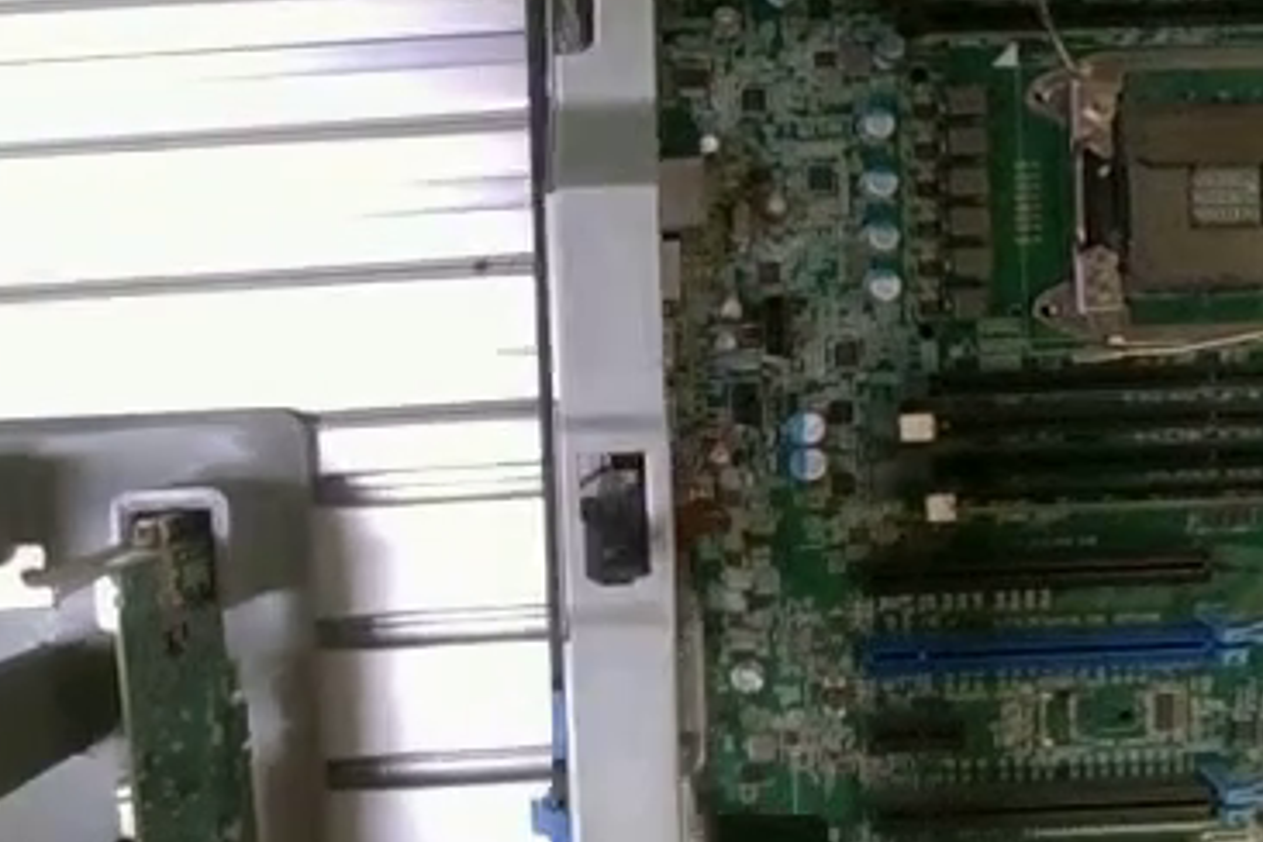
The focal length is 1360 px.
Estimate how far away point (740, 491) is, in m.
0.354
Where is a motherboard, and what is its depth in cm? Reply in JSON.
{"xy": [1219, 281], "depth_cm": 35.0}
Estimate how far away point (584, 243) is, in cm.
20.2
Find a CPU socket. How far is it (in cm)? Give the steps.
Pixel: (1233, 201)
Edge pixels: (1225, 51), (1234, 323)
Span in the image = sqrt((1234 - 1225)^2 + (323 - 51)^2) = 272 px
Physical span: about 7.1 cm
Depth = focal length * physical span / span in the image = 1360 * 7.1 / 272 = 35.5 cm
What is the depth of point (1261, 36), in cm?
35.1
